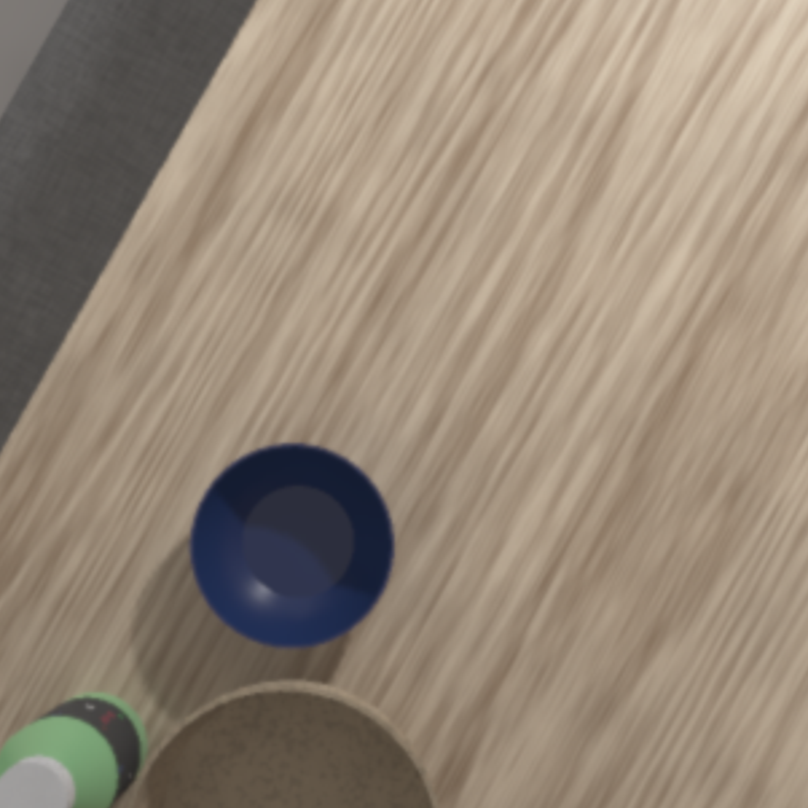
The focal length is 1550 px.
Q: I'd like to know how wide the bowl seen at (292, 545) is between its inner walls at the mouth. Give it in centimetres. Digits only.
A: 9
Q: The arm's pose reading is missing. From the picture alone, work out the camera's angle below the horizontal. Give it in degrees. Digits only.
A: 88
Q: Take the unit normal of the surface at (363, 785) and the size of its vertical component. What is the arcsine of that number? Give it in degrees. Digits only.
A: 90
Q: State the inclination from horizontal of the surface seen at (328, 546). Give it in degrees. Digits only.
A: 0
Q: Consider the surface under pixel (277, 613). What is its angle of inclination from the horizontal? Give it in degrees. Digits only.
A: 45
